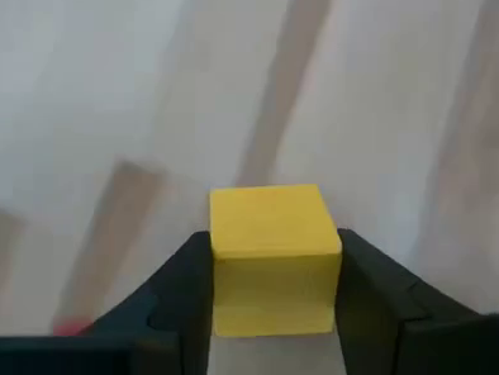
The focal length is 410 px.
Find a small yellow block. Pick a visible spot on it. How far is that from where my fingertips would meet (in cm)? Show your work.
Where the fingertips would meet: at (260, 252), depth ~ 10.9 cm
Small yellow block: at (272, 255), depth ~ 8.8 cm
Ahead = object depth - fingertip depth = 8.8 - 10.9 = -2.1 cm
Right of the fingertips ~ 0.1 cm
Down from the fingertips ~ -0.3 cm
Distance = sqrt(ahead**2 + right**2 + down**2) = sqrt((-2.1)**2 + 0.1**2 + (-0.3)**2) = 2.1 cm
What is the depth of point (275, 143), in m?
0.123
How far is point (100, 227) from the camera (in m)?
0.114
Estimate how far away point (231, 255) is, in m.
0.089
